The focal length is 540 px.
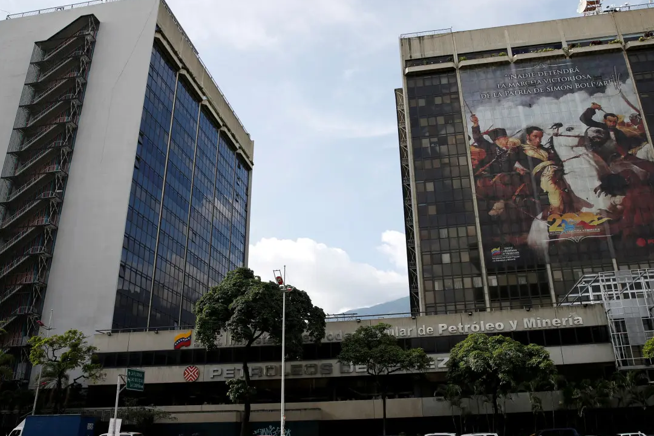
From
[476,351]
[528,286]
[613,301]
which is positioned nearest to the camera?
[476,351]

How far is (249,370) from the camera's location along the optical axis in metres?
56.6

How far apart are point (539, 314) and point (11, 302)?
205ft

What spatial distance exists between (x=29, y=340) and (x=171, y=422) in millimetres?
15416

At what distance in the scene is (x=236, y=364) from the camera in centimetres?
5667

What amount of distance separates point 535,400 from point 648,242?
142ft

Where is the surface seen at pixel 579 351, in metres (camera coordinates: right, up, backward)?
(24.72, -13.05, -52.47)

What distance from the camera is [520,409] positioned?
51.4 meters

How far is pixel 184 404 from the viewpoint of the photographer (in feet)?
188

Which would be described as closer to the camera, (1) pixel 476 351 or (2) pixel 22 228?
(1) pixel 476 351

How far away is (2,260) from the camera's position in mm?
71702

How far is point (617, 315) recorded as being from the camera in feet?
171

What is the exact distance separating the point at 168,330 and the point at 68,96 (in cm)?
4019

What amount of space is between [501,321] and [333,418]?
19494mm

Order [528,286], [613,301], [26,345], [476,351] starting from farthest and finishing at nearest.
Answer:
[528,286]
[26,345]
[613,301]
[476,351]

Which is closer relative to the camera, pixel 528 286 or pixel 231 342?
pixel 231 342

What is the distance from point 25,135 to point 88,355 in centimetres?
3982

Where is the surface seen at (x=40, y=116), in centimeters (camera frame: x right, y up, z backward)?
(-4090, 1453, -7829)

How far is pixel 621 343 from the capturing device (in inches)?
2009

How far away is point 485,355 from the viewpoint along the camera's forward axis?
4355 centimetres

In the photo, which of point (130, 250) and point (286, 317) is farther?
point (130, 250)

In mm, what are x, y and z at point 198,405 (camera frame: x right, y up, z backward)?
(-13233, -19380, -56188)

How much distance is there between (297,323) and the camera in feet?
156
